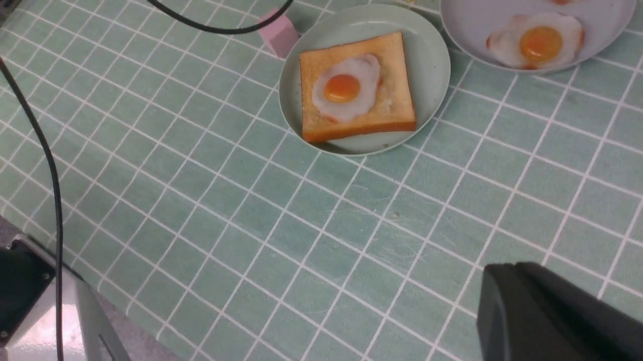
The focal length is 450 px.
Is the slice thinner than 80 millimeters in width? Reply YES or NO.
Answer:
NO
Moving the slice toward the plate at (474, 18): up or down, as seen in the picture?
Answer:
Up
